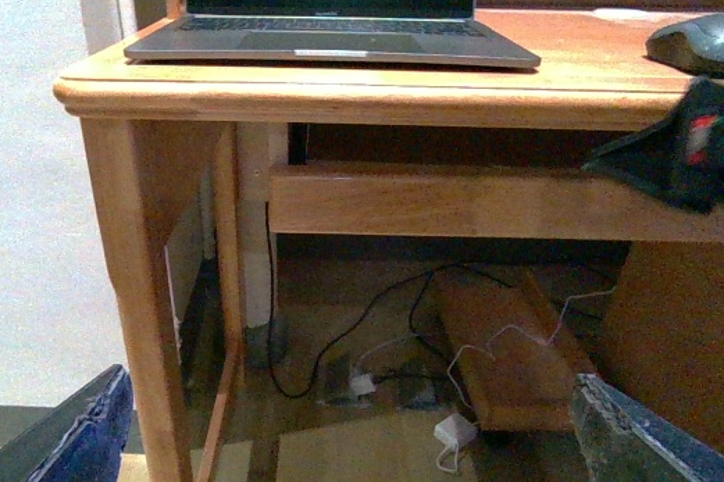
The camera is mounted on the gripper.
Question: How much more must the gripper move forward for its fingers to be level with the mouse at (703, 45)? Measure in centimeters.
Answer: 34.4 cm ahead.

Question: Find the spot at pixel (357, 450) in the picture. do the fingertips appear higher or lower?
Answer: The fingertips are higher in the picture.

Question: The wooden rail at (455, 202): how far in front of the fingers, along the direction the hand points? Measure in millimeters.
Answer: 282 mm in the pointing direction.

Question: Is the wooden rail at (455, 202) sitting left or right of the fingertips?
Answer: The wooden rail at (455, 202)? right.

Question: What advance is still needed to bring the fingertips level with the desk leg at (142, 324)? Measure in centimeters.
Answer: Approximately 32.1 cm.

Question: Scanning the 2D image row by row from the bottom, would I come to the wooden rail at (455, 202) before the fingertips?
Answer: No.

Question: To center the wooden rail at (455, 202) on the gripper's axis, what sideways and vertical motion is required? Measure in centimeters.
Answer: Go 9.9 cm right and 8.0 cm down.

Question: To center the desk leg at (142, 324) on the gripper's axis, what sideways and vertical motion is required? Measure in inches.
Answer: The gripper should go 5.8 in left and 8.3 in down.

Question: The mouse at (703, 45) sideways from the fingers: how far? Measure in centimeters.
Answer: It's 27.9 cm right.

